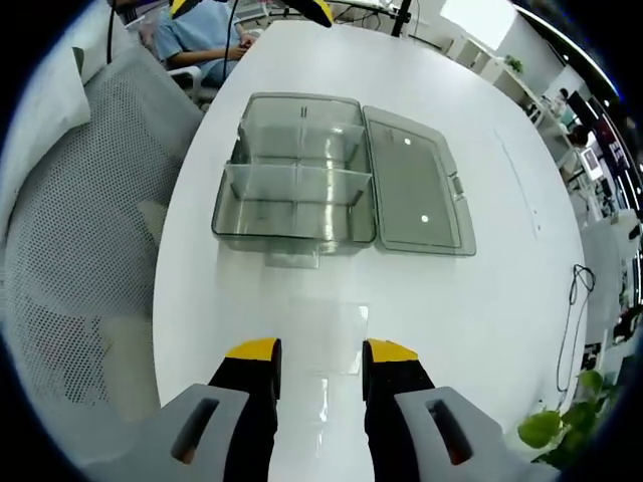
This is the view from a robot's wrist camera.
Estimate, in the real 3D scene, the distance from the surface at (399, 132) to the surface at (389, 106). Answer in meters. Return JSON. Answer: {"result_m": 0.097}
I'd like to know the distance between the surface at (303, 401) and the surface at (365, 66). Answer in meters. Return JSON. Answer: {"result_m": 0.516}
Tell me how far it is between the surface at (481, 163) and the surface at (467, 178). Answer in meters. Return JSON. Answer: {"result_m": 0.074}
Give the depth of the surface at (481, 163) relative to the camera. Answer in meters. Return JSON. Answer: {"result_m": 0.262}
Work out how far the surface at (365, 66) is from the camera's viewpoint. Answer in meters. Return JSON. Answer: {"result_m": 0.300}
